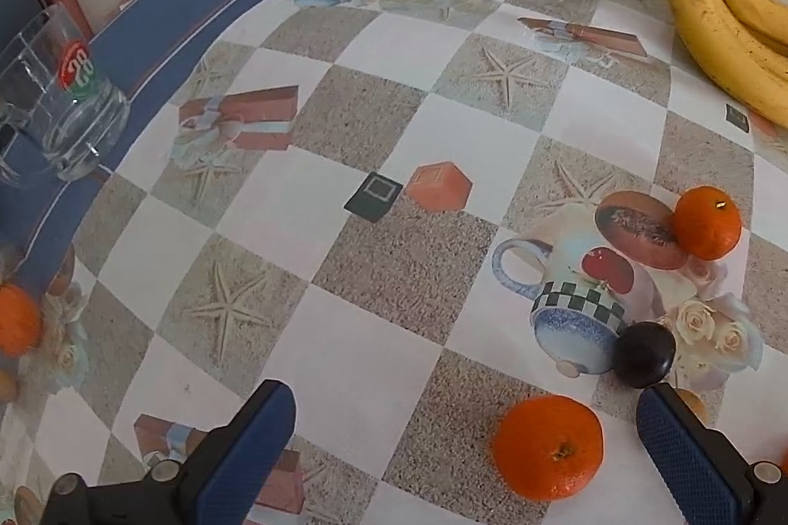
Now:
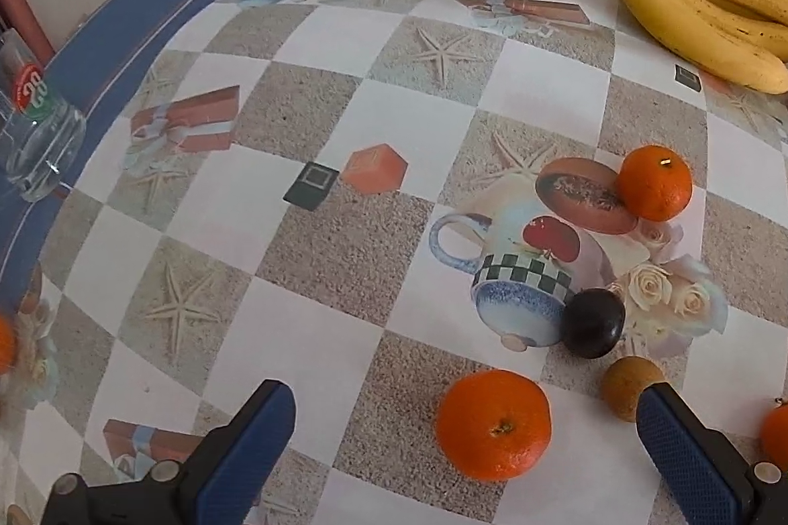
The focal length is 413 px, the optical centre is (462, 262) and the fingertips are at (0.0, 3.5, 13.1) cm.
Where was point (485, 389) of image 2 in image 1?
[544, 413]
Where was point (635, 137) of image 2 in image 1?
[689, 175]
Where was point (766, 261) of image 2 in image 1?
out of view
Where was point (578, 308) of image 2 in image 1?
[630, 340]
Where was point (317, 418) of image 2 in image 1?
[369, 431]
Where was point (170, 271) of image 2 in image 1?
[218, 270]
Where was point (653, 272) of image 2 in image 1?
[699, 308]
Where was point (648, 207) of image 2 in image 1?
[701, 247]
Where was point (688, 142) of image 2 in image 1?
[736, 183]
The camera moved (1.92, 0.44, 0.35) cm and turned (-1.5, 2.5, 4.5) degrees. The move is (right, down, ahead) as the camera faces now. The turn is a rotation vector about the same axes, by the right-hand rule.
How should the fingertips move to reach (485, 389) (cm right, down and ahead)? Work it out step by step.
In image 1: (544, 413)
Lens distortion: too large to triangulate
Estimated depth ≈ 12.8 cm
Right of the camera ≈ 0.8 cm
Down from the camera ≈ 4.1 cm
Offset = (right, down, depth) - fingertips = (0.8, 4.1, 12.8) - (0.0, 3.5, 13.1) = (0.8, 0.6, -0.3) cm
Is that point where the fingertips would close? yes
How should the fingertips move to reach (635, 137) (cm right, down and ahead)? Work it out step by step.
In image 1: (689, 175)
Lens distortion: too large to triangulate
Estimated depth ≈ 20.2 cm
Right of the camera ≈ 9.4 cm
Down from the camera ≈ -6.7 cm
Offset = (right, down, depth) - fingertips = (9.4, -6.7, 20.2) - (0.0, 3.5, 13.1) = (9.4, -10.2, 7.1) cm
Is that point where the fingertips would close? no
